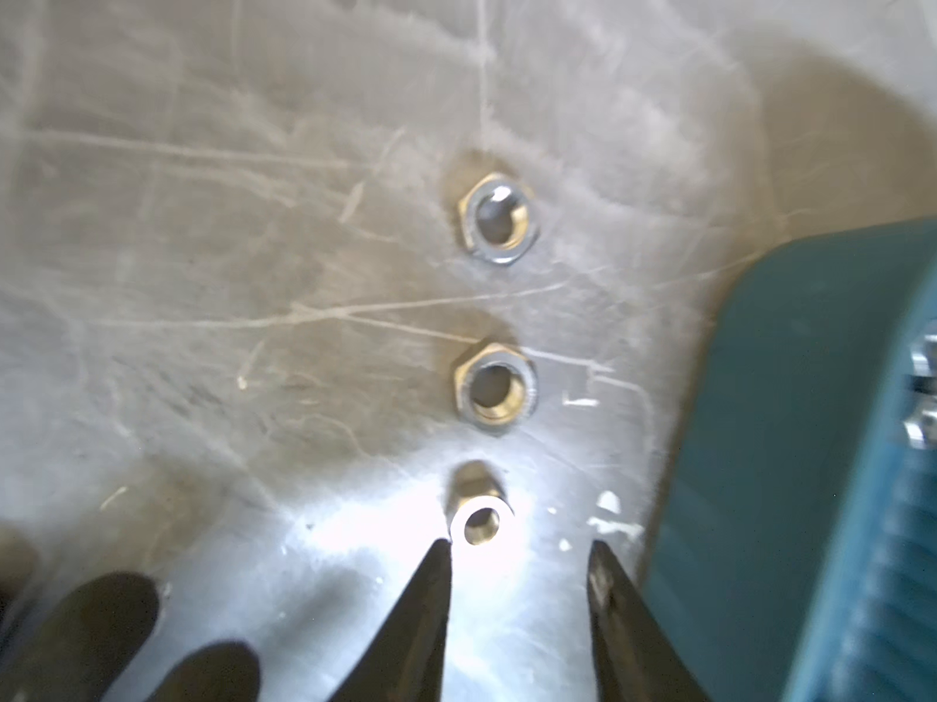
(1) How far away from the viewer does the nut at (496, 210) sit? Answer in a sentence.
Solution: Measured from the camera, the nut at (496, 210) is 4.6 in away.
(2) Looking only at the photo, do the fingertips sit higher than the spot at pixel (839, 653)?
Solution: Yes.
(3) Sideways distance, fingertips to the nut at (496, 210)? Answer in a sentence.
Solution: To line the gripper up with the nut at (496, 210), it needs to move 0.2 in left.
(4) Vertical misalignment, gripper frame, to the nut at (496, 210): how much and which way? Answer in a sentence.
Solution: The up/down move of the end effector in its own frame that lines it up with the nut at (496, 210) is 2.7 in up.
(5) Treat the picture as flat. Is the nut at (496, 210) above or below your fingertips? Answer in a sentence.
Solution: The nut at (496, 210) appears above the fingertips in the picture.
